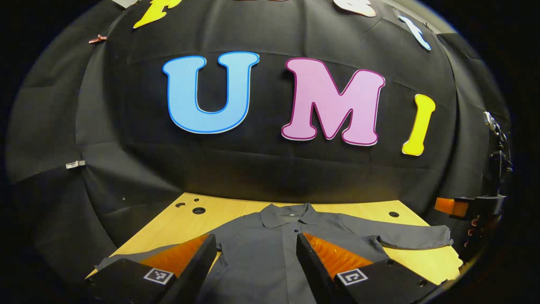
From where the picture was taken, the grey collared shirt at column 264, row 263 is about 328 mm away.
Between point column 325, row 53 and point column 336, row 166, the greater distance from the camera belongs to point column 336, row 166.
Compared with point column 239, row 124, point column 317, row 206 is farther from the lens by 115 mm.
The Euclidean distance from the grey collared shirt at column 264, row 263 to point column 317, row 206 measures 365 mm.
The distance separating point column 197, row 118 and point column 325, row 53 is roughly 470 mm.
